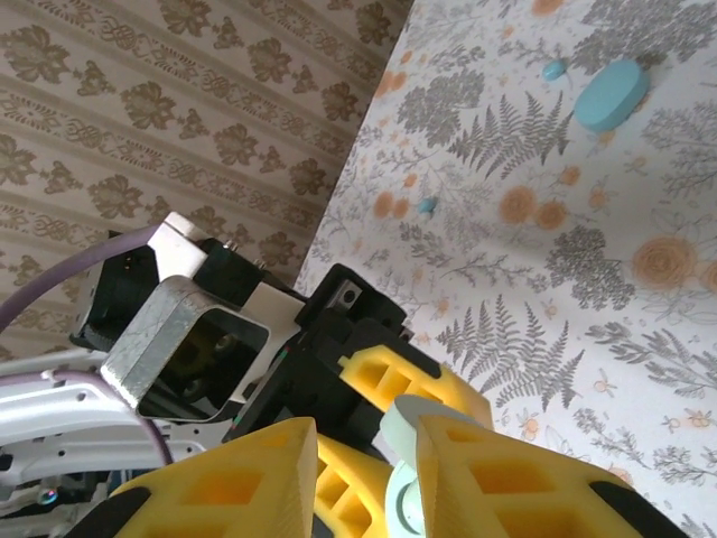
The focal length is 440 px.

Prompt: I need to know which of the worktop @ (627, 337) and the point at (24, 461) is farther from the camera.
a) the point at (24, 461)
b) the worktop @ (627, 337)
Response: a

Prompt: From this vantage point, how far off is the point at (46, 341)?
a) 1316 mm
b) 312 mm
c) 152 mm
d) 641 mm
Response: d

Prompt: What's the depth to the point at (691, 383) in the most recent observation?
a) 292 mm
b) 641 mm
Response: a

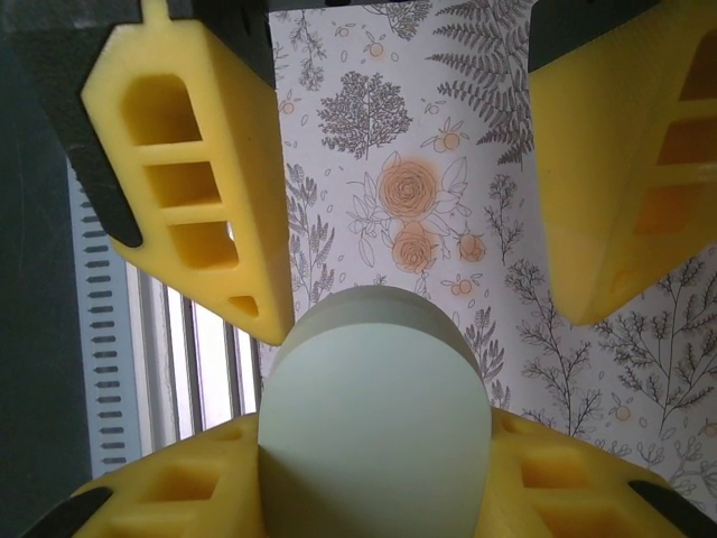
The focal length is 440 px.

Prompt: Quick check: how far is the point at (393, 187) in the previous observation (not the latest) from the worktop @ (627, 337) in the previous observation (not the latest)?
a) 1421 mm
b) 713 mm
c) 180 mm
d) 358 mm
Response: d

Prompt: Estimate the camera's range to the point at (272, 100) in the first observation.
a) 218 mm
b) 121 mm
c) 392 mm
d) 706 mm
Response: d

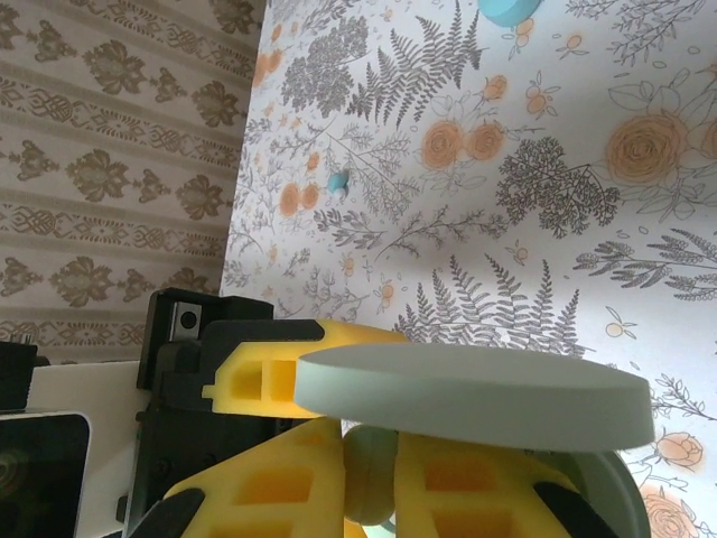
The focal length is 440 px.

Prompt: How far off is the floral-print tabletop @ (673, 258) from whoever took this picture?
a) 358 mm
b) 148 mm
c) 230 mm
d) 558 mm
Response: c

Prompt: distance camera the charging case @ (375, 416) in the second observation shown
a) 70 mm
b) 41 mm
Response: a

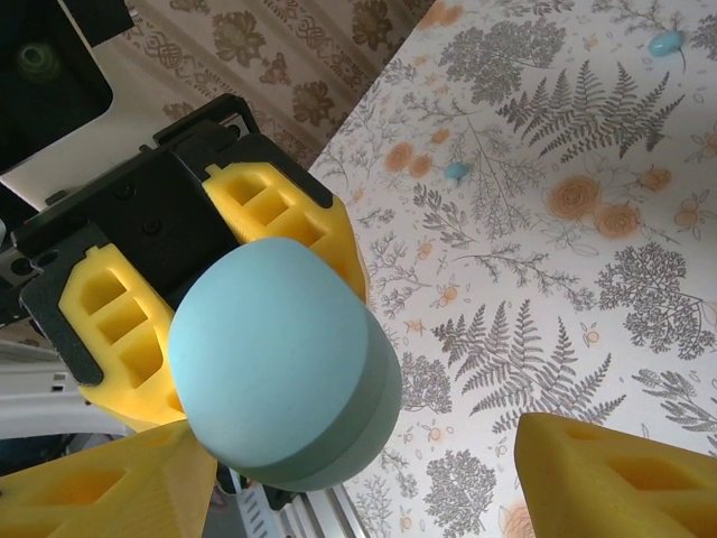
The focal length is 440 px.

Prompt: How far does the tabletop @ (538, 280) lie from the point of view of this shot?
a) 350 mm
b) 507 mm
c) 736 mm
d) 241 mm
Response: a

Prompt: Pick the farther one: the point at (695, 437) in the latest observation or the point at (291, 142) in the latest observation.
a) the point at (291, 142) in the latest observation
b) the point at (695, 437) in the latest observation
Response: a

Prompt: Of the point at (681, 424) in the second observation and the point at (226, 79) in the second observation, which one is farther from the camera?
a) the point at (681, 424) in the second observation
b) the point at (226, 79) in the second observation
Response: a

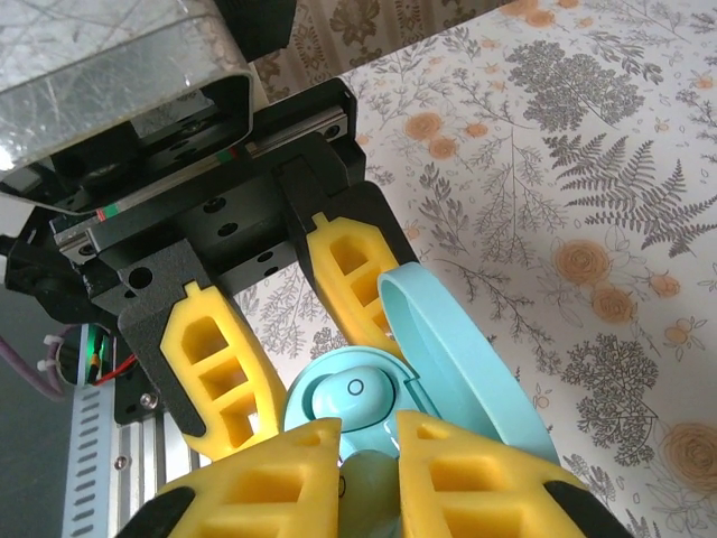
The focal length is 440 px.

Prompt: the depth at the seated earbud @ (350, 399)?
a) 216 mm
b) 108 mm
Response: b

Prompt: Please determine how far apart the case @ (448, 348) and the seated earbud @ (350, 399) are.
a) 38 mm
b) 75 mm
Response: a

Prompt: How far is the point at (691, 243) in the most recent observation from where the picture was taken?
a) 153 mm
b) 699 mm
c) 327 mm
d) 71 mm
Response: c

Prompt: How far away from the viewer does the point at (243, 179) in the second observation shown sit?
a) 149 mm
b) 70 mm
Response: b

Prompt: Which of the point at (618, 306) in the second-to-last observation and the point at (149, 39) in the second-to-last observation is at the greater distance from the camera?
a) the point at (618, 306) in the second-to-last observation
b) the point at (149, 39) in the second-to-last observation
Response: b

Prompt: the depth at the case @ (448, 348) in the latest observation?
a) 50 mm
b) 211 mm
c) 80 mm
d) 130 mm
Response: c

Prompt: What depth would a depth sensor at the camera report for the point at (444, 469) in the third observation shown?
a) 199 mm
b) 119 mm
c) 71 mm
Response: c

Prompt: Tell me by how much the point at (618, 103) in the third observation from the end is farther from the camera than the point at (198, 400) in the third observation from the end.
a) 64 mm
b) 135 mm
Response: b

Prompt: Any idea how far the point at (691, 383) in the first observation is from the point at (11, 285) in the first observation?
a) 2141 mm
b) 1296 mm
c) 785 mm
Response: c

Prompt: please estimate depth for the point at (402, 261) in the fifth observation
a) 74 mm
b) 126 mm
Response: b

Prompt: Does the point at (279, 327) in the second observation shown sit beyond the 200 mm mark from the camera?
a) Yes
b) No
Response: b

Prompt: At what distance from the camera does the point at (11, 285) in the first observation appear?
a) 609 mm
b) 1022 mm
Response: a

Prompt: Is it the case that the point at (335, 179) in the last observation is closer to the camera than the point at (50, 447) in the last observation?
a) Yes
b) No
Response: a

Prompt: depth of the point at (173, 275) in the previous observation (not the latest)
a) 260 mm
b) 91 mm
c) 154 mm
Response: c

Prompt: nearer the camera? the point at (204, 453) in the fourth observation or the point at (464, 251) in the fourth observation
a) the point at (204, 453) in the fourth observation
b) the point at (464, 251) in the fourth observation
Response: a

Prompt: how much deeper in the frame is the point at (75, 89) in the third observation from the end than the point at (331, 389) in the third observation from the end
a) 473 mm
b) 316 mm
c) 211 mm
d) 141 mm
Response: a

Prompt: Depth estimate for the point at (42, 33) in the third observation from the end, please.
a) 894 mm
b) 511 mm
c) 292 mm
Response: b

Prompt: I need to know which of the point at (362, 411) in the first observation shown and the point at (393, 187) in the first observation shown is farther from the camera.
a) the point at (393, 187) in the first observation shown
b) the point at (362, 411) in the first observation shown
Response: a

